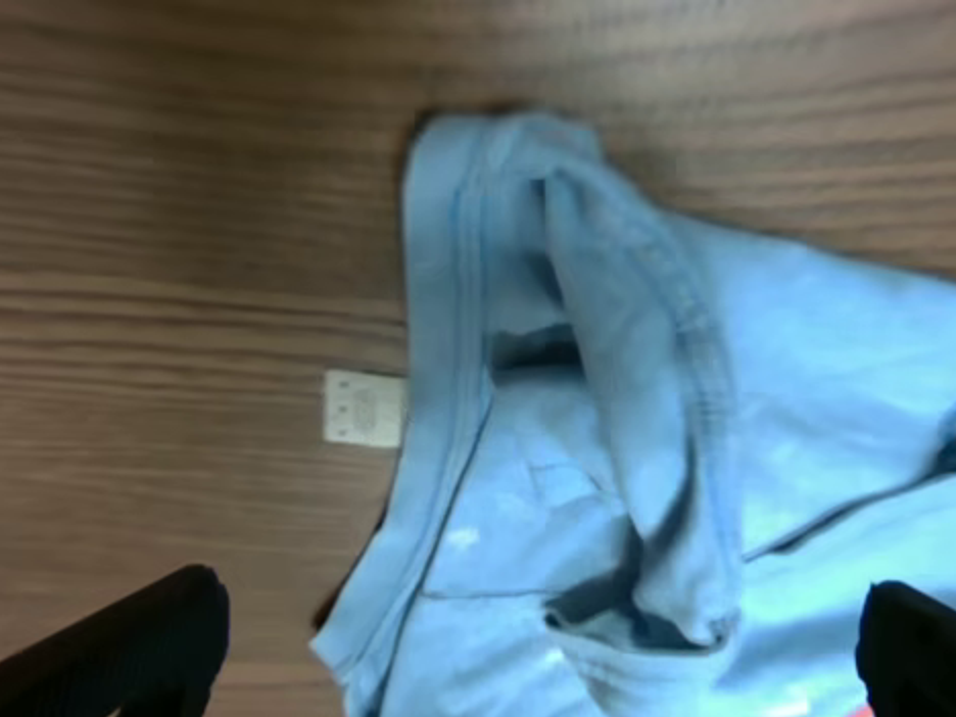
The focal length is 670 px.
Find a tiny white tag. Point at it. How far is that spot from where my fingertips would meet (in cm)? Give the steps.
Where the fingertips would meet: at (541, 603), depth ≈ 9.5 cm
Tiny white tag: at (366, 399), depth ≈ 20.0 cm
Ahead = object depth − fingertip depth = 20.0 − 9.5 = 10.5 cm
Right of the fingertips ≈ -5.4 cm
Down from the fingertips ≈ -2.5 cm
Total distance = √(ahead² + right² + down²) = √(10.5² + (-5.4)² + (-2.5)²) = 12.1 cm
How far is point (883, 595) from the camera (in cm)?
9.1
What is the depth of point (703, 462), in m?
0.187
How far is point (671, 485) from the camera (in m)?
0.189
